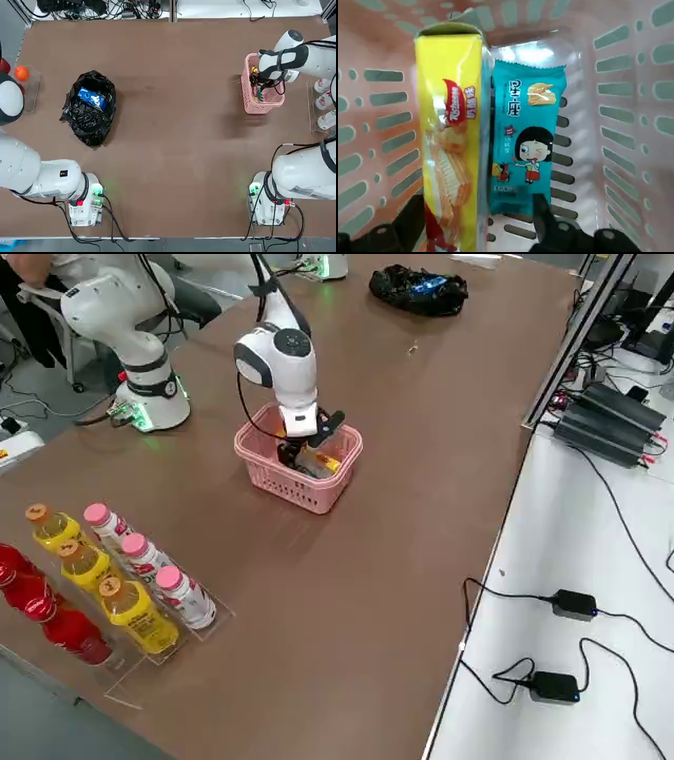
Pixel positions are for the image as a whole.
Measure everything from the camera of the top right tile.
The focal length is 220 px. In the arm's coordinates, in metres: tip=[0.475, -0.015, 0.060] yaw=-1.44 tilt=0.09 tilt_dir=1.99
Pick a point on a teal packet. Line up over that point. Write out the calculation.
Teal packet: at (529, 143)
Spot straight below the gripper: (480, 198)
Error right in the picture ≈ 0.035 m
Error up in the picture ≈ 0.036 m
Picture right, in the arm's axes = (cos(yaw), sin(yaw)) = (cos(-1.44), sin(-1.44)) = (0.130, -0.991)
Picture up, in the arm's axes = (-sin(yaw), cos(yaw)) = (0.991, 0.130)
Move = error right × picture right + error up × picture up = 0.035 × (0.130, -0.991) + 0.036 × (0.991, 0.130) = (0.040, -0.030) m
Target = tip + move = (0.475, -0.015) + (0.040, -0.030) = (0.515, -0.045) m
Distance to move = √(0.040² + (-0.030)²) = 0.050 m
Lined up before the move (within 0.02 m)? 0.050 ≥ 0.02, so no
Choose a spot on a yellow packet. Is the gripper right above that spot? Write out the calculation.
Yellow packet: at (452, 148)
Spot straight below the gripper: (480, 198)
Error right in the picture ≈ -0.006 m
Error up in the picture ≈ 0.047 m
Picture right, in the arm's axes = (cos(yaw), sin(yaw)) = (cos(-1.44), sin(-1.44)) = (0.130, -0.991)
Picture up, in the arm's axes = (-sin(yaw), cos(yaw)) = (0.991, 0.130)
Move = error right × picture right + error up × picture up = -0.006 × (0.130, -0.991) + 0.047 × (0.991, 0.130) = (0.046, 0.012) m
Target = tip + move = (0.475, -0.015) + (0.046, 0.012) = (0.521, -0.003) m
Distance to move = √(0.046² + 0.012²) = 0.048 m
Lined up (within 0.02 m)? 0.048 ≥ 0.02, so no
